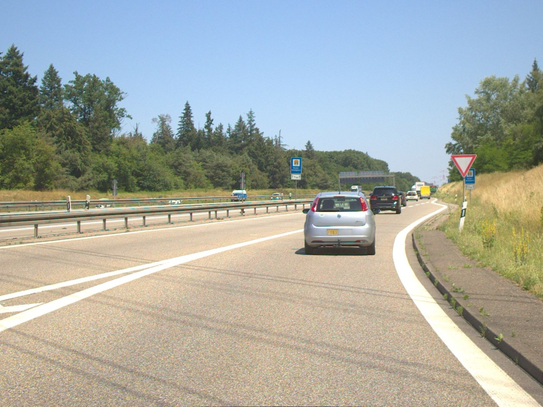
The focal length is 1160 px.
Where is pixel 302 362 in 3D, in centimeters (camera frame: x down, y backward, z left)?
(140, -1033, -27)

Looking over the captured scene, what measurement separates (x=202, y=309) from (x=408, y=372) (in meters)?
5.25

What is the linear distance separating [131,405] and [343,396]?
5.16 feet

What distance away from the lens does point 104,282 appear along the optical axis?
18.8m

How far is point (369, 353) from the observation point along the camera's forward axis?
433 inches

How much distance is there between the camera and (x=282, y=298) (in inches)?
640

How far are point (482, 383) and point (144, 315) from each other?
5.75 metres

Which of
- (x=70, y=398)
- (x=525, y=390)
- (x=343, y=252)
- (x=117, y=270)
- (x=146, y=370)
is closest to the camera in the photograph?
(x=70, y=398)

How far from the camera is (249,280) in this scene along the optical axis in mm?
19397

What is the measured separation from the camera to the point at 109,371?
9683mm

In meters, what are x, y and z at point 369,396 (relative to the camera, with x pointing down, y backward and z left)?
(1.43, -8.68, -0.73)

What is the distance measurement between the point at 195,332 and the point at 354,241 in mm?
13461

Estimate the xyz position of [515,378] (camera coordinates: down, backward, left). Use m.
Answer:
(1.44, -9.64, -2.02)

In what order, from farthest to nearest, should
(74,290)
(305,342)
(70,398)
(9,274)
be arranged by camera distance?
(9,274) → (74,290) → (305,342) → (70,398)

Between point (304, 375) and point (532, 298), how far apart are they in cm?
616

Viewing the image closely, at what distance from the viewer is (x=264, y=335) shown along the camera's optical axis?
12.3 metres

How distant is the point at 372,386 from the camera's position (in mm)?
9096

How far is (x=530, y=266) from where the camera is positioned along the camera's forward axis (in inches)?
708

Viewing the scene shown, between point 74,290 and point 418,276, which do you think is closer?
point 74,290

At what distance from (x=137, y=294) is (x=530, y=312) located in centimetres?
603

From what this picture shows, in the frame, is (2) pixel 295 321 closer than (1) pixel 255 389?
No

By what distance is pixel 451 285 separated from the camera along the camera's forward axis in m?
17.5

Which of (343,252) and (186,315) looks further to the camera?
(343,252)
